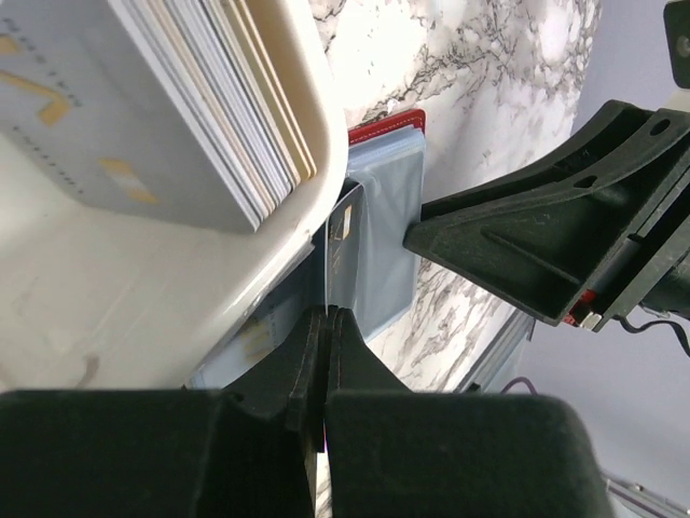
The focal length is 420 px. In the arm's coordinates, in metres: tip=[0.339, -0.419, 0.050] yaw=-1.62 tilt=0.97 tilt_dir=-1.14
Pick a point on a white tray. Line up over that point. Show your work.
White tray: pixel (115, 299)
Where the gripper would land: (267, 289)
Gap right in the image ≈ -0.068 m
Gap up in the image ≈ 0.045 m, after correcting for the viewing angle (in raw pixels, the point is below the landing spot)
Image right, in the arm's axes = (cos(yaw), sin(yaw)) = (cos(-1.62), sin(-1.62)) = (-0.049, -0.999)
Image up, in the arm's axes = (-sin(yaw), cos(yaw)) = (0.999, -0.049)
Move = gap right × image right + gap up × image up = -0.068 × (-0.049, -0.999) + 0.045 × (0.999, -0.049) = (0.048, 0.066) m
Target = tip + move = (0.339, -0.419) + (0.048, 0.066) = (0.387, -0.353) m
Distance to move = √(0.048² + 0.066²) = 0.082 m
Already lined up (within 0.02 m)? 0.082 ≥ 0.02, so no
